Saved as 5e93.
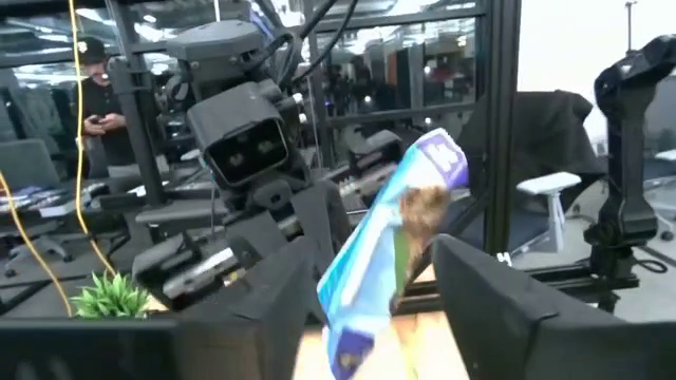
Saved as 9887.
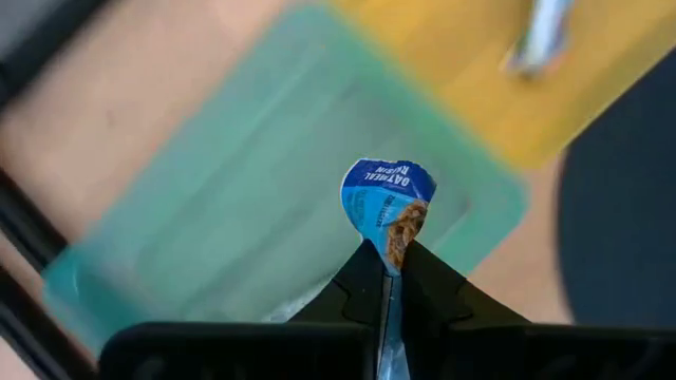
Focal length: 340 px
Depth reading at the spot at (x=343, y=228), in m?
0.269 metres
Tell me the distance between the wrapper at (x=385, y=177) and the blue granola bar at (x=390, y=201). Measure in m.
0.008 metres
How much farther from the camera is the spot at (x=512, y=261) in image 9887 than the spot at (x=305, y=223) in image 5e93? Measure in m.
0.056 metres
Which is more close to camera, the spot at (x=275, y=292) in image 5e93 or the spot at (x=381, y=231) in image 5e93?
the spot at (x=275, y=292) in image 5e93
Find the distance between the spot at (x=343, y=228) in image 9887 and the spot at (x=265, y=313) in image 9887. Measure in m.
0.091 metres
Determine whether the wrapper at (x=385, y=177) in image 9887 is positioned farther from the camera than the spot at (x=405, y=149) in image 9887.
no
